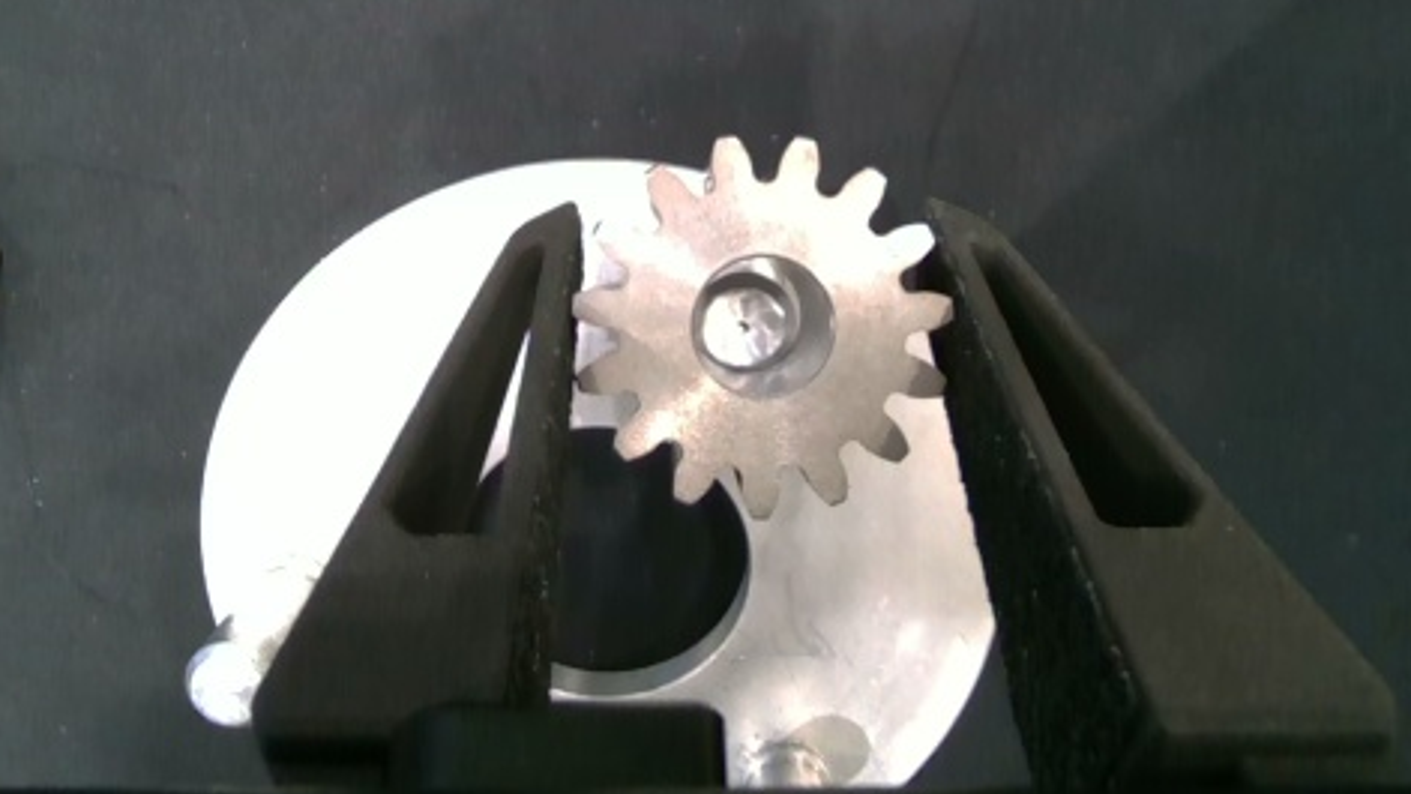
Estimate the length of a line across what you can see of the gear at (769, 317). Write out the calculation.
Real size ≈ 3.6 cm
Edge pixels: (683, 500), (826, 199)
Size in the image = √((826 − 683)² + (500 − 199)²) = 333 px
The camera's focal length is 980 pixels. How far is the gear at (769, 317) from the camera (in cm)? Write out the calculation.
Distance = focal length × real size / size in the image = 980 × 3.6 / 333 = 10.6 cm
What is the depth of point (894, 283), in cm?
10.5
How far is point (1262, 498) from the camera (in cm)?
17.0
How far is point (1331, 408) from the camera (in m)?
0.167
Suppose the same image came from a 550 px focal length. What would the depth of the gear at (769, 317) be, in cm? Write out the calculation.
Distance = focal length × real size / size in the image = 550 × 3.6 / 333 = 5.9 cm
